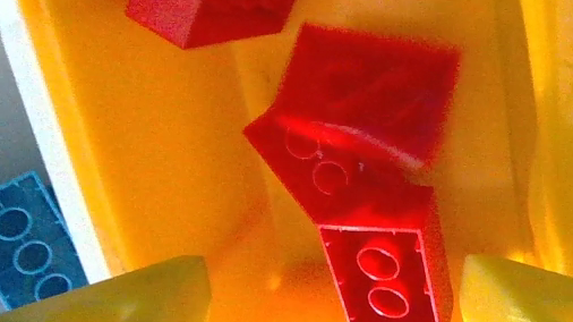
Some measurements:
In a left-right flipped copy of this image, is the blue lego seen at (17, 238) to the right or left of the gripper?
A: left B: right
Answer: B
Which edge of the blue lego seen at (17, 238), left or right as the camera sees it, should a person grab to hold it at the end nearest the gripper?
A: right B: left
Answer: A
